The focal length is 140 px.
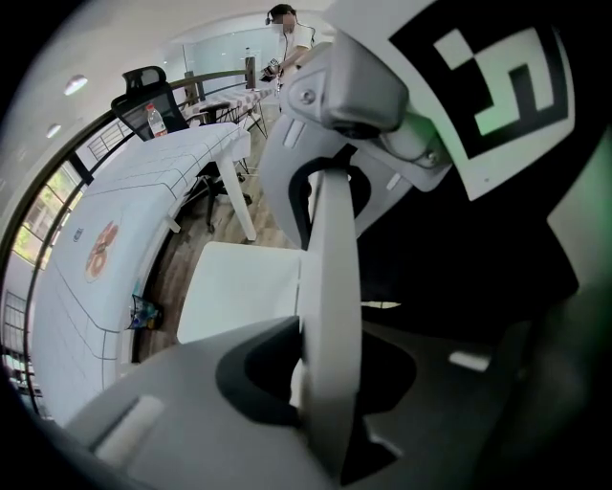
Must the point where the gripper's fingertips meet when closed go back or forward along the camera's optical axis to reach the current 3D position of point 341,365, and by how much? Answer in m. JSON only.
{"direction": "back", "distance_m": 0.053}

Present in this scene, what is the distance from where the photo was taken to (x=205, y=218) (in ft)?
3.411

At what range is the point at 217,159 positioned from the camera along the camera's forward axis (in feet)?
1.505

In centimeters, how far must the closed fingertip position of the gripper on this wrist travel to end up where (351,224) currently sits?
7.2

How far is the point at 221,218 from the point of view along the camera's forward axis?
3.470 ft

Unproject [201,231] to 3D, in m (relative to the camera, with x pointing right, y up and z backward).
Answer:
(-0.857, 0.110, -0.987)

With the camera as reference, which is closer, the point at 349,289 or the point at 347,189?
the point at 349,289

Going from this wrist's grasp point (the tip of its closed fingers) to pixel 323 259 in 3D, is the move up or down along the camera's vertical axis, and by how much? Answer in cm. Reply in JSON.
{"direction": "up", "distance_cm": 4.4}

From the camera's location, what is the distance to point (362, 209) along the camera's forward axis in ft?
0.318

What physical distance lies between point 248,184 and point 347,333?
1.508 meters

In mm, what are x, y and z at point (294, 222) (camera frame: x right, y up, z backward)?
(-12, 17, -106)

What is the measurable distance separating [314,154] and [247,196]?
1.218m

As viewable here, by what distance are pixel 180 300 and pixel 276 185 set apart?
1.136 metres

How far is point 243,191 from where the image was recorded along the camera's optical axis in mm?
1228

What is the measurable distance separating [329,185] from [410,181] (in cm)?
5.7

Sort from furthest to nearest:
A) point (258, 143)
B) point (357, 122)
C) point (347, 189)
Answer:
1. point (258, 143)
2. point (347, 189)
3. point (357, 122)

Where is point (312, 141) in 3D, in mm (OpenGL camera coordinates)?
(1, 52, -63)

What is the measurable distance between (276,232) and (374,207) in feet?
3.305

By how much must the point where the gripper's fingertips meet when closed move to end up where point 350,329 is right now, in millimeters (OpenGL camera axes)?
(13, 10, 43)

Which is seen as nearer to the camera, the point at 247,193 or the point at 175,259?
the point at 175,259

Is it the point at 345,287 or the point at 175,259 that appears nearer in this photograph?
the point at 345,287

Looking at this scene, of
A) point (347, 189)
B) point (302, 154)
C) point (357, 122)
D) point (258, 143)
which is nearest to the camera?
point (357, 122)

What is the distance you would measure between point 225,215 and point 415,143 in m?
1.279

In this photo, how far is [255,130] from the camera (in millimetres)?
1965

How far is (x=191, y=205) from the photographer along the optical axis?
108.2cm

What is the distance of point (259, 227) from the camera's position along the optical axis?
105.9cm

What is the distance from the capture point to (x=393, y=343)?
58 millimetres
